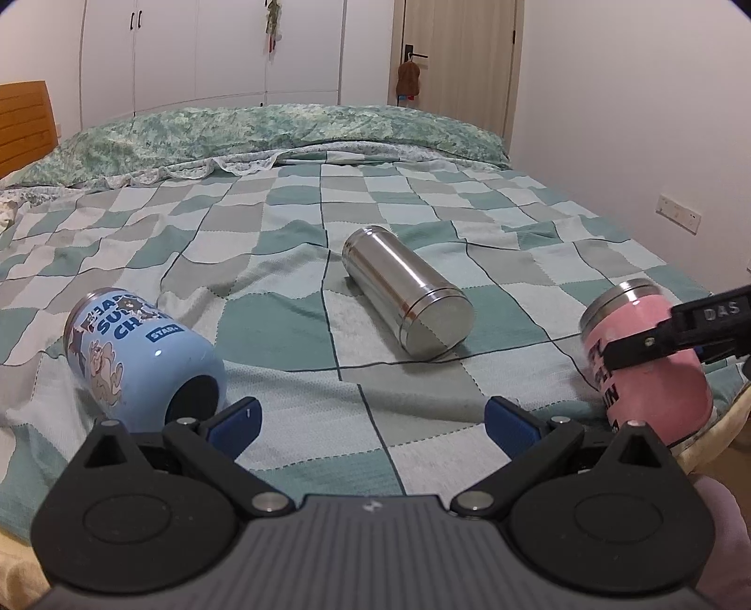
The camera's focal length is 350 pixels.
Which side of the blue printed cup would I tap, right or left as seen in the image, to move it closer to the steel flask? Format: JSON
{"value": "left"}
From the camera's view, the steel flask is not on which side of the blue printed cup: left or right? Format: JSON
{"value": "left"}
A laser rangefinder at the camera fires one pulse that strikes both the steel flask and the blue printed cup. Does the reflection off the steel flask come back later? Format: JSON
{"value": "yes"}
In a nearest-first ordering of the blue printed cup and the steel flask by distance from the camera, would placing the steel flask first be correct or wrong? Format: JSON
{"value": "wrong"}
